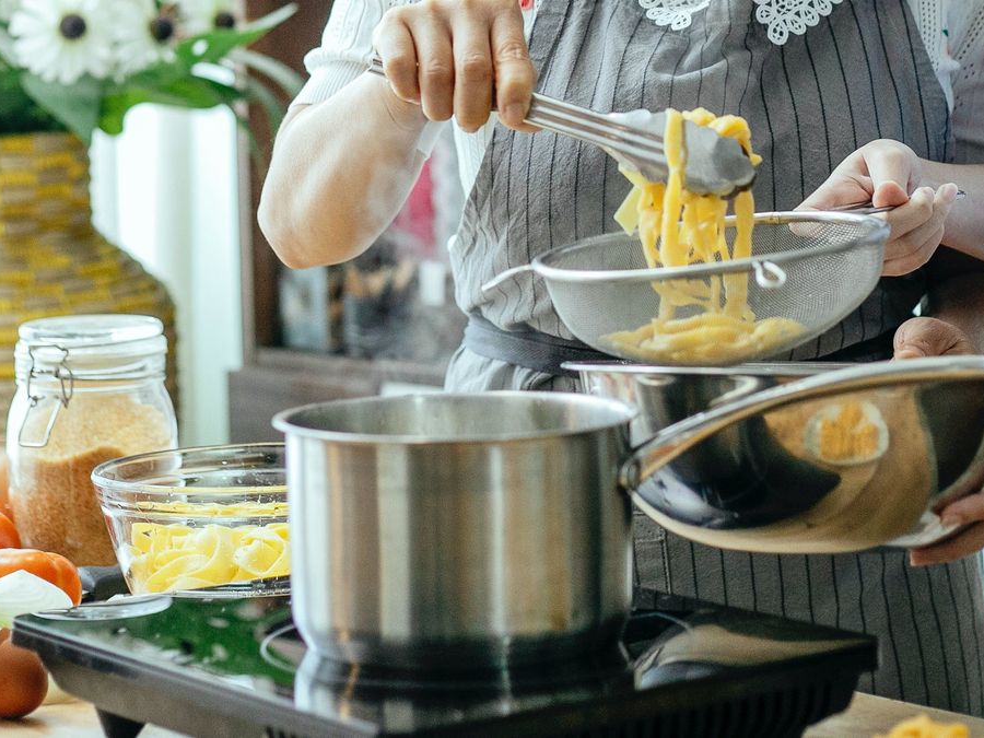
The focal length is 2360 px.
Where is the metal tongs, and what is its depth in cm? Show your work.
Pixel: (644, 143)
Endpoints: (371, 59), (751, 175)
Span in pixels = sqrt((751 - 371)^2 + (175 - 59)^2) = 397 px
Physical span ≈ 22.5 cm
Distance from the camera = focal length * physical span / span in pixels = 2360 * 22.5 / 397 = 133.8 cm
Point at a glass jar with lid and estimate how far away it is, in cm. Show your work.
Pixel: (81, 423)
Endpoints: (47, 549), (110, 315)
Span in pixels = sqrt((110 - 47)^2 + (549 - 315)^2) = 242 px
Physical span ≈ 17.4 cm
Distance from the camera = focal length * physical span / span in pixels = 2360 * 17.4 / 242 = 169.7 cm
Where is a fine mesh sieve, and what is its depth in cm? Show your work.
Pixel: (774, 280)
Endpoints: (557, 304), (881, 267)
Span in pixels = sqrt((881 - 557)^2 + (304 - 267)^2) = 326 px
Physical span ≈ 18.6 cm
Distance from the camera = focal length * physical span / span in pixels = 2360 * 18.6 / 326 = 134.7 cm
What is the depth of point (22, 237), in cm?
237.3
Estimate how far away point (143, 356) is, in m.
1.728
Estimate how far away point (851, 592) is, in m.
1.643
